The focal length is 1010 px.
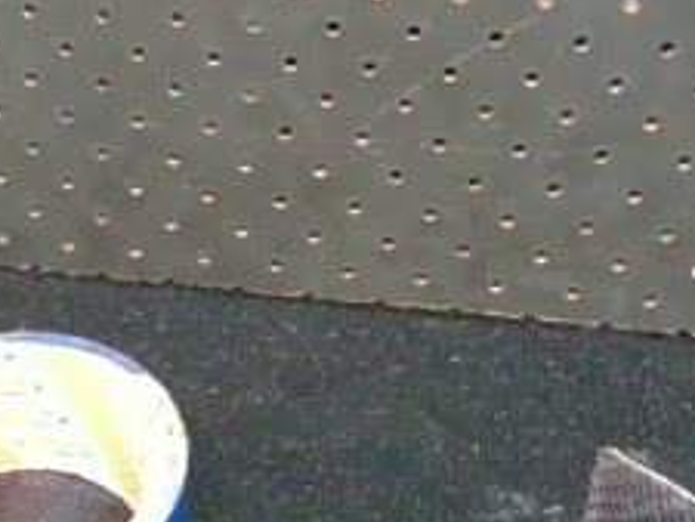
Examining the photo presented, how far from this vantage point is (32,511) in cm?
27.9

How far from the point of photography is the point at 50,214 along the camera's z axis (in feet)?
1.24

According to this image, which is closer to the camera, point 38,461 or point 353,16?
point 38,461

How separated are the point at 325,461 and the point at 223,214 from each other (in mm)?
106

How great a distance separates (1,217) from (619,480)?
1.057ft

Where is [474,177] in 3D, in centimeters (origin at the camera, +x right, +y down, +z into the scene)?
(4.2, -3.0, 37.0)

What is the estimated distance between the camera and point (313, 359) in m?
0.36

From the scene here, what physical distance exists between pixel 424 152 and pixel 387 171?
0.01 m

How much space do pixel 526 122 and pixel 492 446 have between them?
108 mm

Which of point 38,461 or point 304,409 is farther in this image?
point 304,409

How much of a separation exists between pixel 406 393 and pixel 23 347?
5.31 inches

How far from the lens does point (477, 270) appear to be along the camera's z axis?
387 millimetres

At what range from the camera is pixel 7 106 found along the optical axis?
0.35 metres

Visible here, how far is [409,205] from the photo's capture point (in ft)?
1.23

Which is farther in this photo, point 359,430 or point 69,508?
point 359,430

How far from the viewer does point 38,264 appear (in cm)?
39.0

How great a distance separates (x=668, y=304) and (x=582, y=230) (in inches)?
1.64

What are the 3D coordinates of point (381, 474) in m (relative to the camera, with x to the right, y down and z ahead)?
(0.008, 0.063, 0.317)

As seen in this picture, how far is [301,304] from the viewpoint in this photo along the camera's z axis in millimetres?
384

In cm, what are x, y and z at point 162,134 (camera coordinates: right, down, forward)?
(-6.7, -4.6, 36.1)

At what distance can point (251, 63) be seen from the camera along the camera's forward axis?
0.35 meters
